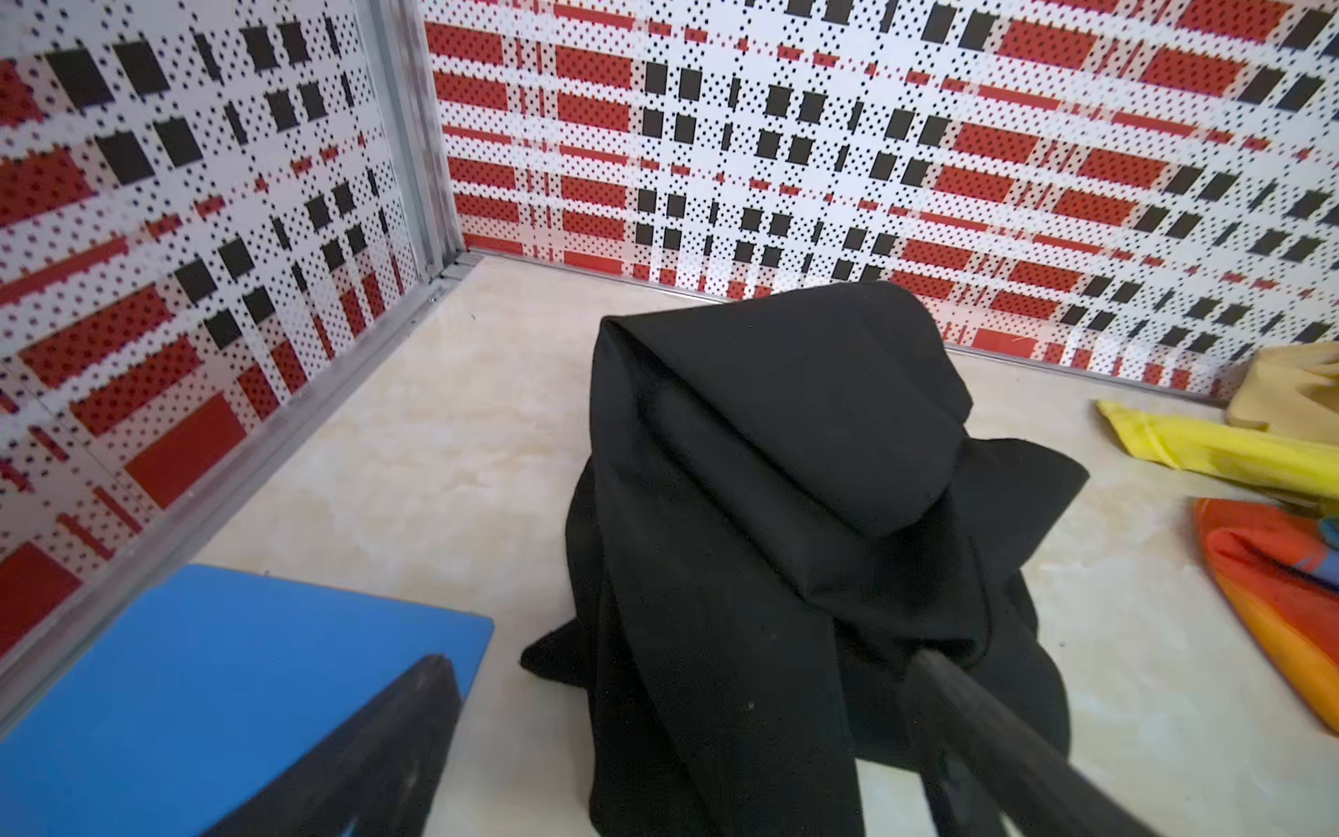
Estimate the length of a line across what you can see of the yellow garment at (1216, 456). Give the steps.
Physical size ≈ 4.0 cm
Opposite edges: (1213, 475), (1223, 426)
Size in the image = √((1223 − 1213)² + (475 − 426)²) = 50 px
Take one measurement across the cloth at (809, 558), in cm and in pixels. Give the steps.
Physical size ≈ 24.3 cm
Opposite edges: (567, 559), (1026, 558)
Size in the image = √((1026 − 567)² + (559 − 558)²) = 459 px
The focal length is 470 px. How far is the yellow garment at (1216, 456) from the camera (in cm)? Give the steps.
Depth = focal length × physical size / size in the image = 470 × 4.0 / 50 = 37.6 cm
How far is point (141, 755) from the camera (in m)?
0.184
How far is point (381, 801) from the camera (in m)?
0.079
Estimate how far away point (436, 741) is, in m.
0.091
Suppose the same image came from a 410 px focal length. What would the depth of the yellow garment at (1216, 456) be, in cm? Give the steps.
Depth = focal length × physical size / size in the image = 410 × 4.0 / 50 = 32.8 cm
